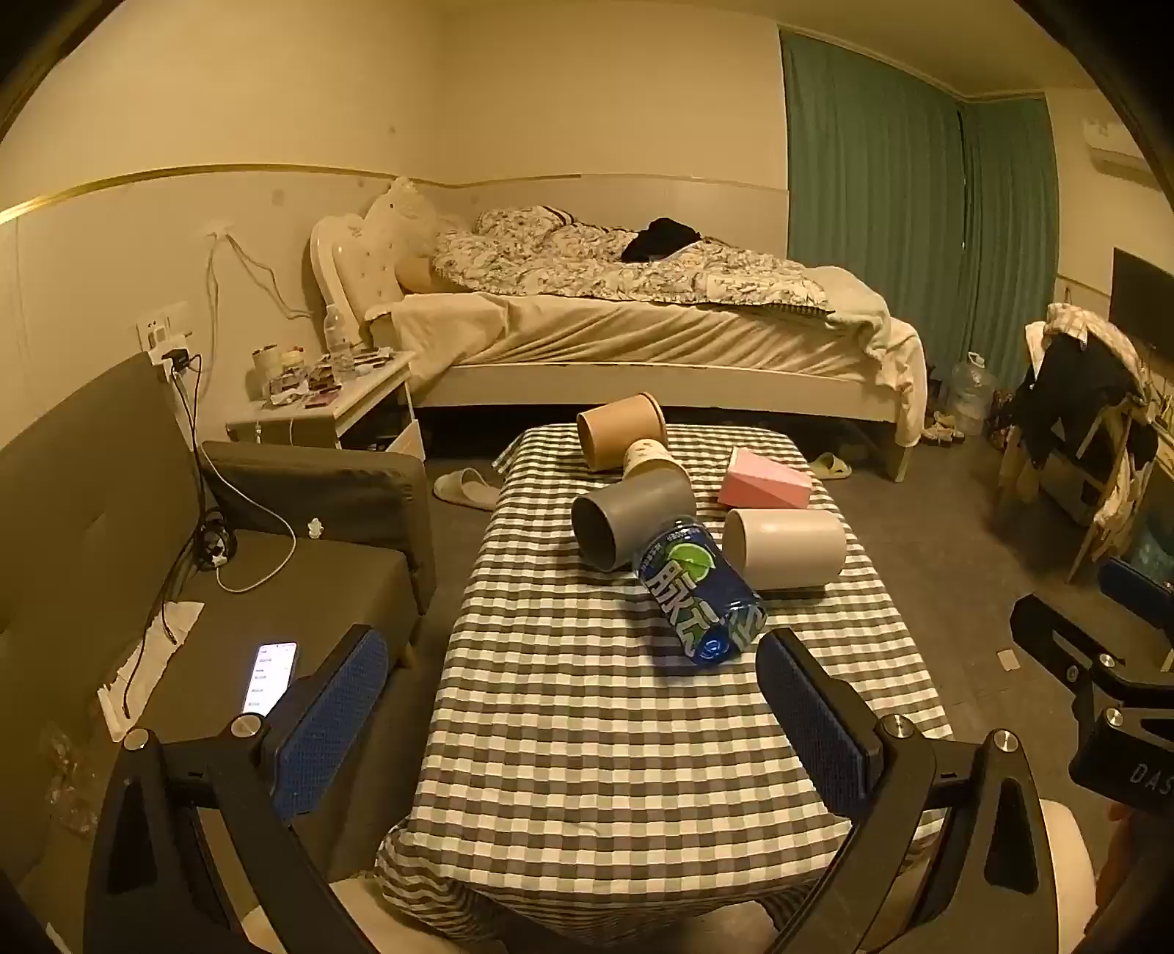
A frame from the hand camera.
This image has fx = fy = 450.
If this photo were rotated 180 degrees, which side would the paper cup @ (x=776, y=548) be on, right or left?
left
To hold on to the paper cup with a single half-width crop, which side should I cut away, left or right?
left
